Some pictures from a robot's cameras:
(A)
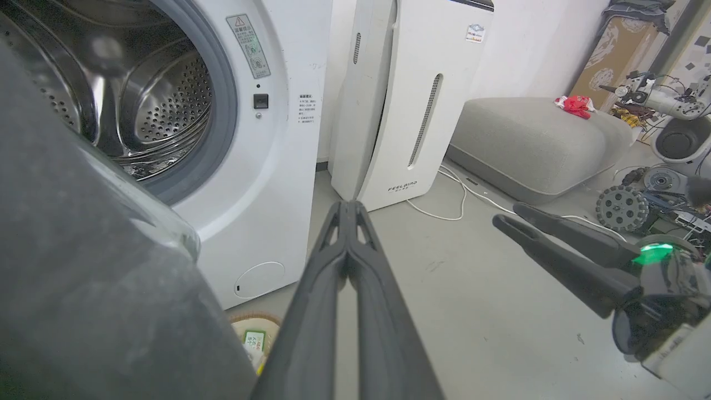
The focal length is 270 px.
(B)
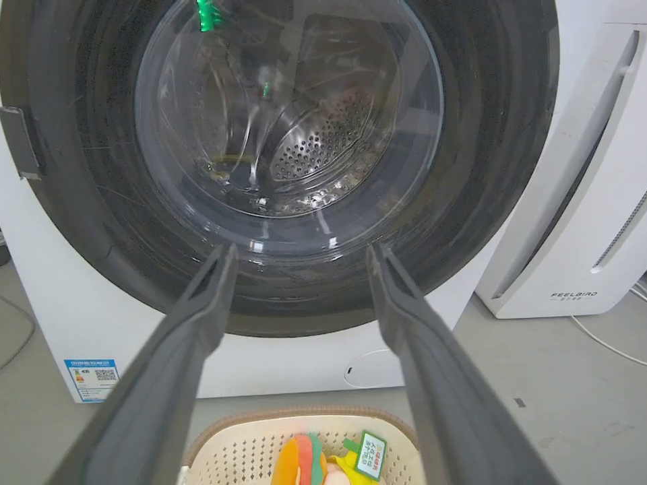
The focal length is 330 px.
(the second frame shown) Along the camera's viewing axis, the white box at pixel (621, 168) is 25 in out.
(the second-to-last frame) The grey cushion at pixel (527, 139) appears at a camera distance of 42 in.
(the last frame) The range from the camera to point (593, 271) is 31 in.
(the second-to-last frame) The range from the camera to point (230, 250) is 20 in.
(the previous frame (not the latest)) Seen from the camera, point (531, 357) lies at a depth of 26 in.
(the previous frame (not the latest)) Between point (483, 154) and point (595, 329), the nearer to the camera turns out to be point (595, 329).
